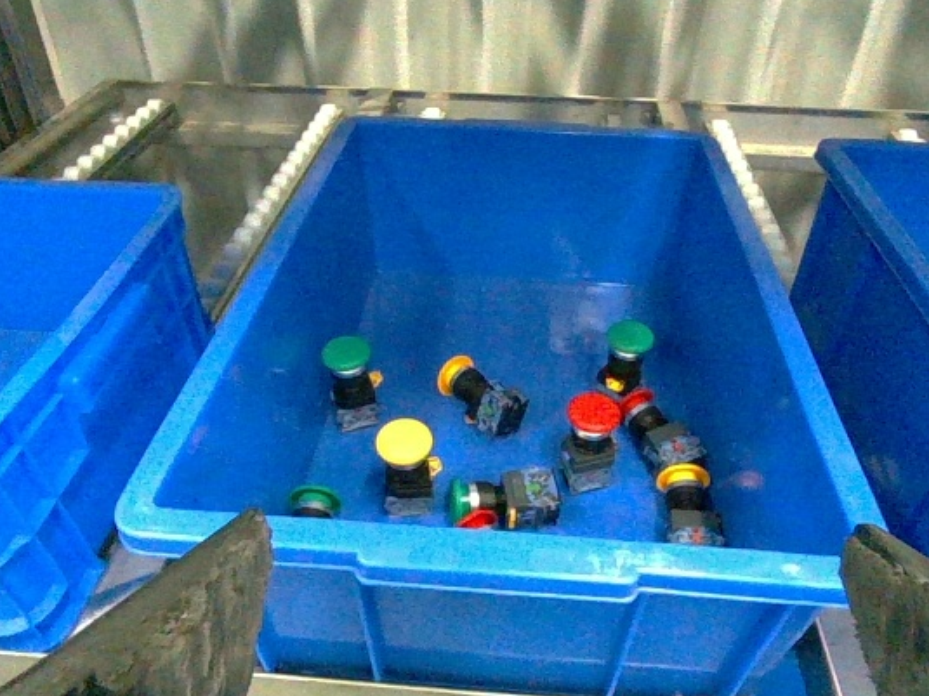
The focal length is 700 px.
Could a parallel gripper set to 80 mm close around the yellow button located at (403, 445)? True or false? true
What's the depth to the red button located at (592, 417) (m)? Roughly 0.505 m from the viewpoint.
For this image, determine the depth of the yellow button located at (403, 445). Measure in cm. Approximately 48.2 cm.
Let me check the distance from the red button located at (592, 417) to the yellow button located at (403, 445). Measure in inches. About 5.4 in.
